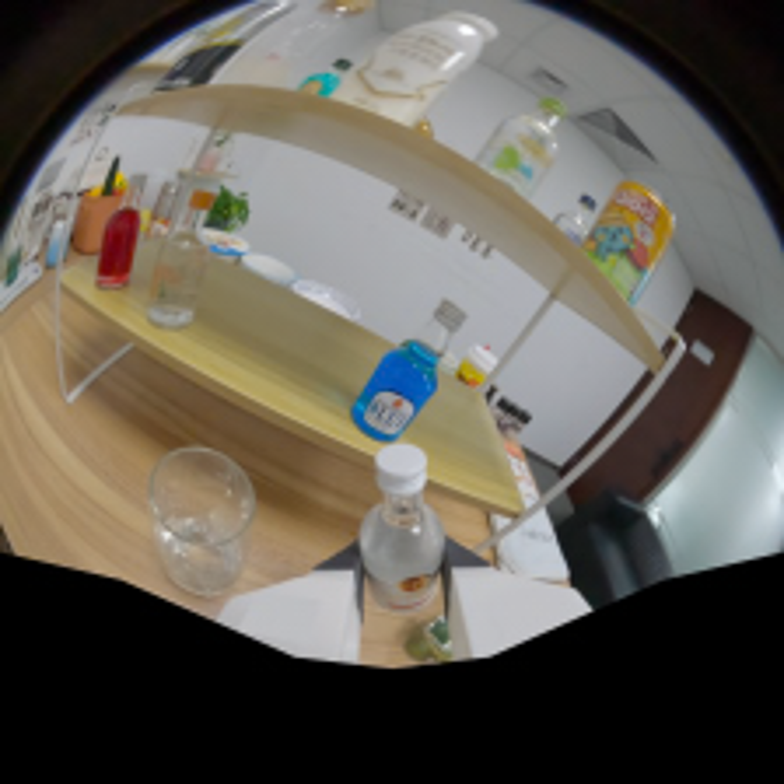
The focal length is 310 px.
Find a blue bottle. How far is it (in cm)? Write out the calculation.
Position in the image: (407, 376)
Edges: (365, 433), (458, 309)
Size in pixels = √((458 - 365)² + (433 - 309)²) = 155 px
Physical size ≈ 9.7 cm
Distance = focal length · physical size / size in pixels = 310 · 9.7 / 155 = 19.4 cm
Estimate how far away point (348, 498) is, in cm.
35.1
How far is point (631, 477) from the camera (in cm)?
191.1
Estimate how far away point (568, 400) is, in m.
2.34
